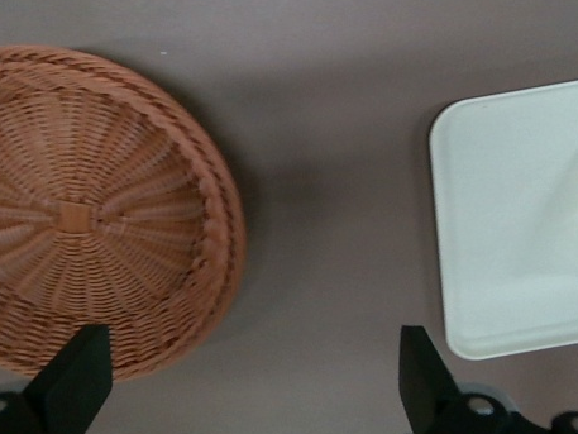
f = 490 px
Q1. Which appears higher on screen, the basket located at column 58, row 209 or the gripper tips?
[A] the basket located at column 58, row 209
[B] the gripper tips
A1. A

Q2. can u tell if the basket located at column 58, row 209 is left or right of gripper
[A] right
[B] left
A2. B

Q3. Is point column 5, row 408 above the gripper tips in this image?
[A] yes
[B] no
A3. B

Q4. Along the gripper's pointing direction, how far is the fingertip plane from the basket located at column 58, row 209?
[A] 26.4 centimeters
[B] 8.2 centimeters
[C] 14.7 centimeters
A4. A

